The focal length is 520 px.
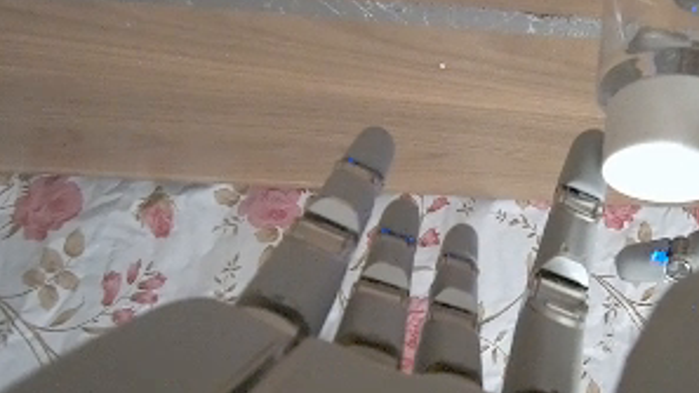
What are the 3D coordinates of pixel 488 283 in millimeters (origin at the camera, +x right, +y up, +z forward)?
(145, -84, 531)

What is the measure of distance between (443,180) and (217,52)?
9.00 inches

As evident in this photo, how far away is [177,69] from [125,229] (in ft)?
0.76

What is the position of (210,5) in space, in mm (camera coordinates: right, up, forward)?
(-73, 101, 356)

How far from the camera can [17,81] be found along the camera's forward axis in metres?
0.46

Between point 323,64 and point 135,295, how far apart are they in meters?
0.31

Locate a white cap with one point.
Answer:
(667, 132)

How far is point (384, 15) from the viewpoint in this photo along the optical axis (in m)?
0.34

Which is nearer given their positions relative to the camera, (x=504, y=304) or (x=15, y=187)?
(x=504, y=304)

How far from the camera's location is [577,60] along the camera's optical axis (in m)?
0.34

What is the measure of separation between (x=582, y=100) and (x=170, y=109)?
318 mm

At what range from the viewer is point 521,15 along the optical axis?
1.028ft

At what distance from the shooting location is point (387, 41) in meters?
0.35

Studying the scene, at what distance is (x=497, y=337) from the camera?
0.51 metres

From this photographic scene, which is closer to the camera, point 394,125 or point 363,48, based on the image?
point 363,48

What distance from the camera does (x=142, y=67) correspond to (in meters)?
0.42

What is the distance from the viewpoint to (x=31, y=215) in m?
0.61

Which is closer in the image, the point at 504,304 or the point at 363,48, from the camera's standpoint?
the point at 363,48
